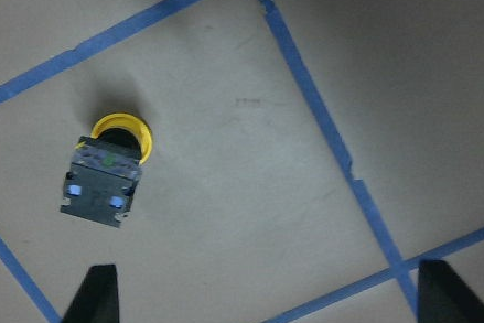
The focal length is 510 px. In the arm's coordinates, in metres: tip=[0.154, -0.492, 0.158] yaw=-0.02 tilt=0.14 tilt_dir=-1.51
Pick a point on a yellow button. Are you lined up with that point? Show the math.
Yellow button: pixel (106, 171)
Going straight down, the gripper lands at: (241, 111)
Offset right in the picture ≈ -0.073 m
Offset up in the picture ≈ -0.008 m
Picture right, in the arm's axes = (cos(yaw), sin(yaw)) = (cos(-0.02), sin(-0.02)) = (1.000, -0.020)
Picture up, in the arm's axes = (-sin(yaw), cos(yaw)) = (0.020, 1.000)
Move = offset right · picture right + offset up · picture up = -0.073 · (1.000, -0.020) + (-0.008) · (0.020, 1.000) = (-0.073, -0.007) m
New position = tip + move = (0.154, -0.492) + (-0.073, -0.007) = (0.081, -0.499) m
Distance to move = √((-0.073)² + (-0.007)²) = 0.073 m
Lined up (within 0.02 m)? 0.073 ≥ 0.02, so no
